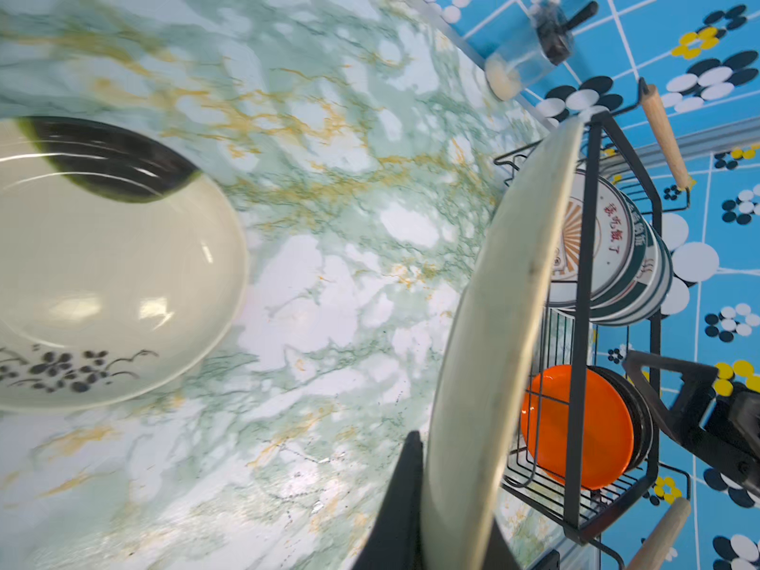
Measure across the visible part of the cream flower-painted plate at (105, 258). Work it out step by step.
Real size ≈ 15.0 cm
Edges: (103, 124), (103, 403)
Size in pixels = 403 - 124 = 279 px
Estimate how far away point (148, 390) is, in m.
0.19
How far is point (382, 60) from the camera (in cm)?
34.7
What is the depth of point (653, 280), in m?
0.46
